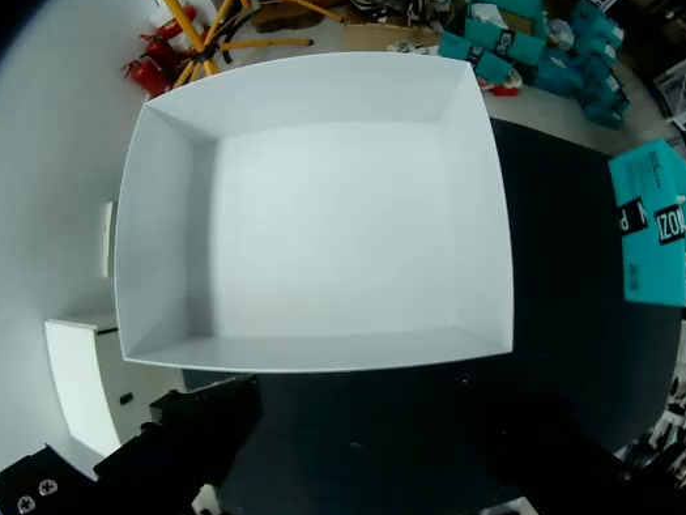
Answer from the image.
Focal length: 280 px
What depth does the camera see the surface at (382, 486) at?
31.3 centimetres

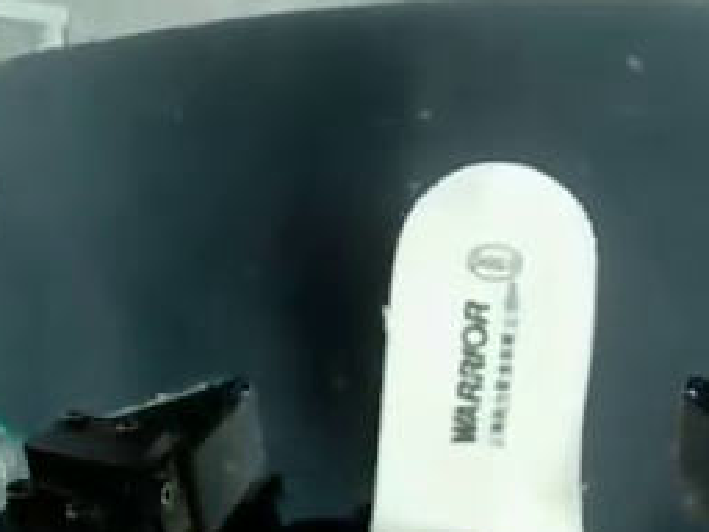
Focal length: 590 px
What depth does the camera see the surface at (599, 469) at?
34.7 centimetres

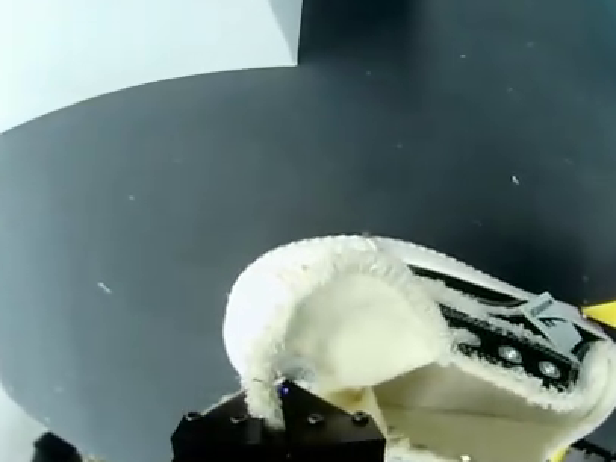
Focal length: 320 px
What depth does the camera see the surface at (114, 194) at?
21.6 centimetres

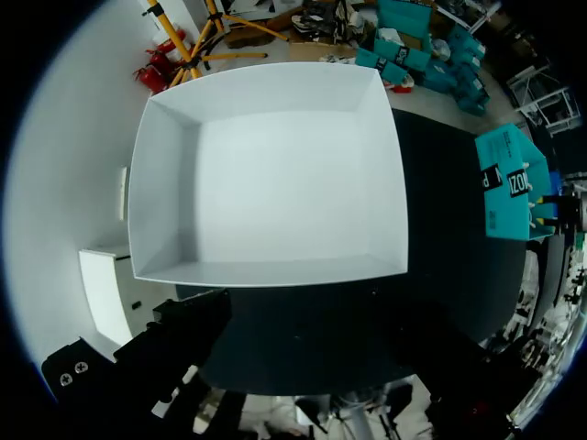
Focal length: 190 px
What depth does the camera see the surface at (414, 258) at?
34.6 centimetres

